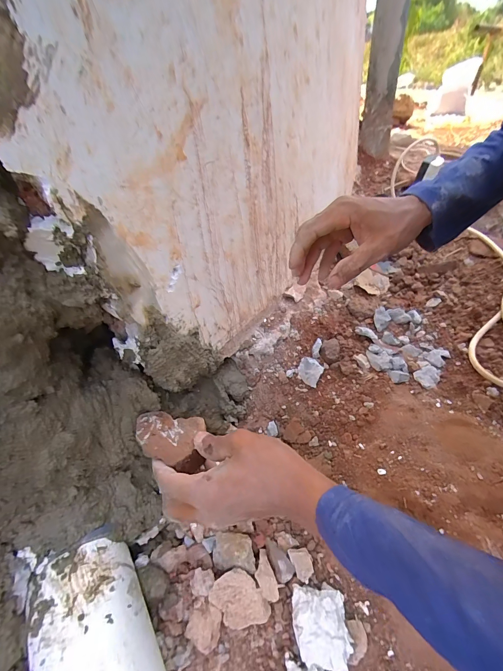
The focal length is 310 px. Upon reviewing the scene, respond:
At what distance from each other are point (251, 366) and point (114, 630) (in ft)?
0.95

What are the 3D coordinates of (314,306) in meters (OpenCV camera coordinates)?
(0.113, -0.053, 0.551)

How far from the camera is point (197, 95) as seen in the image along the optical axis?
270 mm

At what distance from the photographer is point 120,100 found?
21.3 centimetres

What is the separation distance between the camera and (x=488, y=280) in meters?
0.56

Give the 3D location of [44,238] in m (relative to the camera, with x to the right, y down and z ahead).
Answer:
(-0.136, -0.064, 0.207)

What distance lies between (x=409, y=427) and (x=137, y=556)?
1.139ft

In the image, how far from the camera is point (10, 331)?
0.21 metres

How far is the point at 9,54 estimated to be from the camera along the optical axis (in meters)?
0.16

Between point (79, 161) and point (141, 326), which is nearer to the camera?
point (79, 161)

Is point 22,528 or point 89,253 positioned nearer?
point 89,253

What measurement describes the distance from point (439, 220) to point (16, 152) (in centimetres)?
35.7

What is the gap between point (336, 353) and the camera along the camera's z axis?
472 millimetres

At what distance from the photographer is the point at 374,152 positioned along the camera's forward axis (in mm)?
1501

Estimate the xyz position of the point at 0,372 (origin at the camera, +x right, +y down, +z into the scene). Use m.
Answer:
(-0.181, 0.026, 0.233)

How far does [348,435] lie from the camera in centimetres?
39.6

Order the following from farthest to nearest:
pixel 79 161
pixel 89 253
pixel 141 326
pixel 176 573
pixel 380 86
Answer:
pixel 380 86 → pixel 176 573 → pixel 141 326 → pixel 89 253 → pixel 79 161

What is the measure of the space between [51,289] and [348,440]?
354 millimetres

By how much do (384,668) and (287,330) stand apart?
379 millimetres

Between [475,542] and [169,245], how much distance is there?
0.40 meters

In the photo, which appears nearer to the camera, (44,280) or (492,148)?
(44,280)

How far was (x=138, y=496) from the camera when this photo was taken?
0.36 metres

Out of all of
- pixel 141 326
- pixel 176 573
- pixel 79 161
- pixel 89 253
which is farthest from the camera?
pixel 176 573
